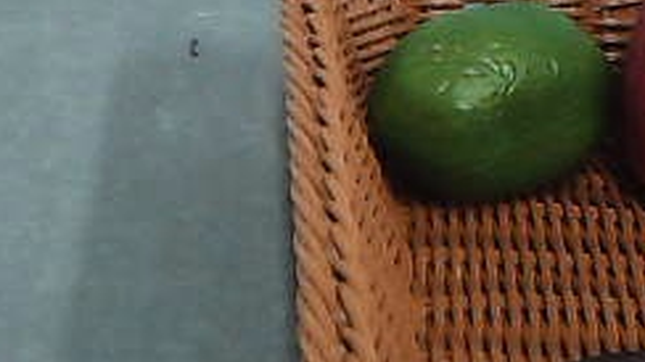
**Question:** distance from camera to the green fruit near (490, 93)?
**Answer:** About 33.6 cm

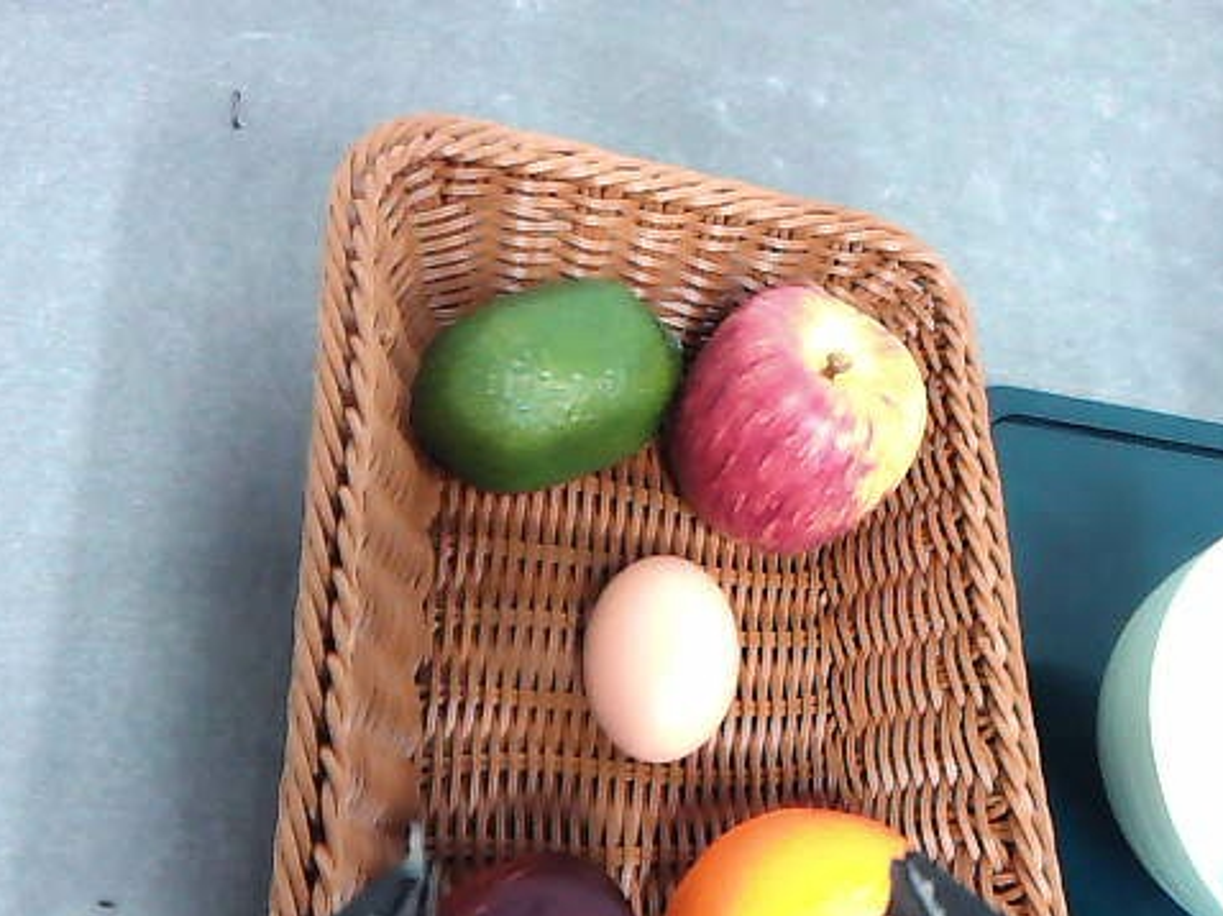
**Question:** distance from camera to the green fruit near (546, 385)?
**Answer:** About 31.1 cm

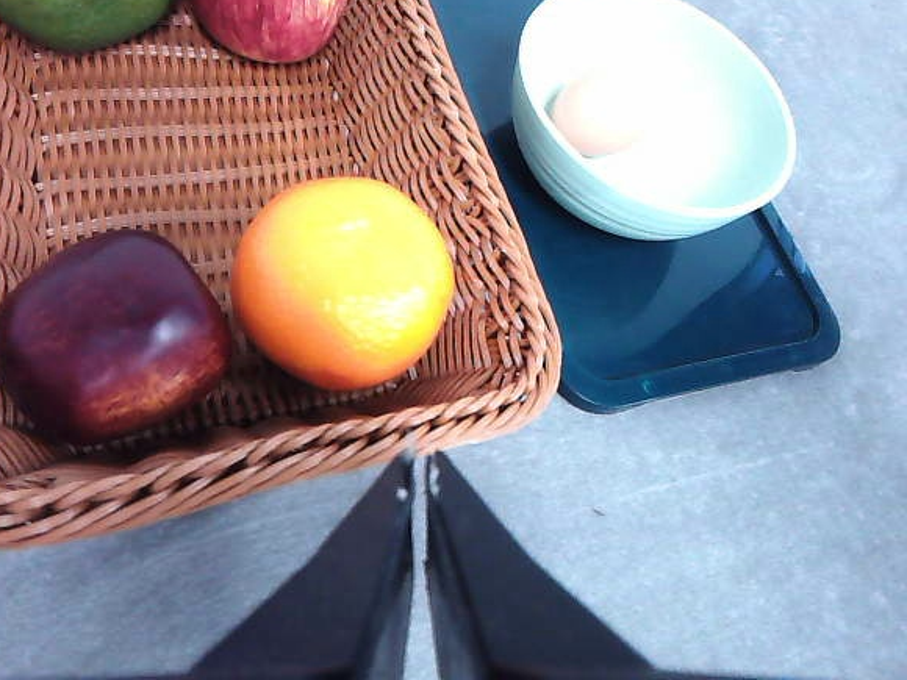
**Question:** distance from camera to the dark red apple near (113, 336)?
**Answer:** About 20.0 cm

